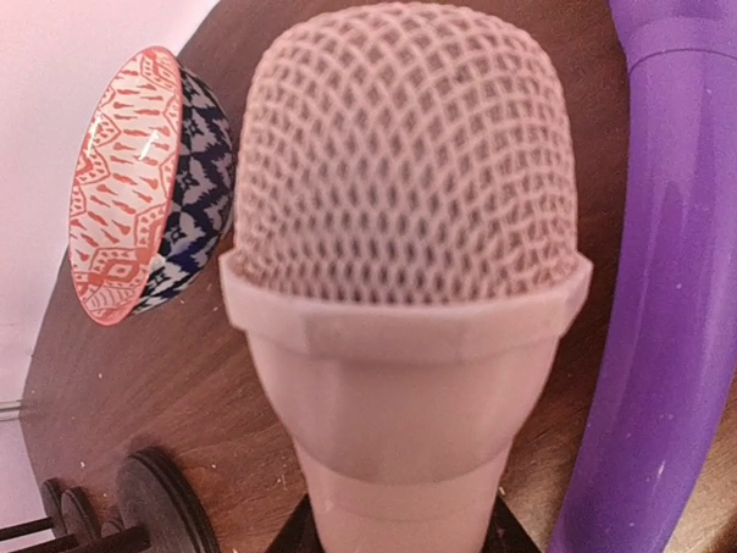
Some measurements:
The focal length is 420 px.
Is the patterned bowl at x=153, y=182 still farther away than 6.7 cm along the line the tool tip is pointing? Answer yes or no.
Yes
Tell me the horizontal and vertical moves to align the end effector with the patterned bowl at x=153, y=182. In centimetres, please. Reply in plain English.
That's 13.0 cm left and 6.4 cm up.
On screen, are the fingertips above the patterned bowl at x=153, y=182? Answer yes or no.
No.
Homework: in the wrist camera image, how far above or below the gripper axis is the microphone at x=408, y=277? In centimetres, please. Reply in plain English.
7.0 cm up in the tool frame.
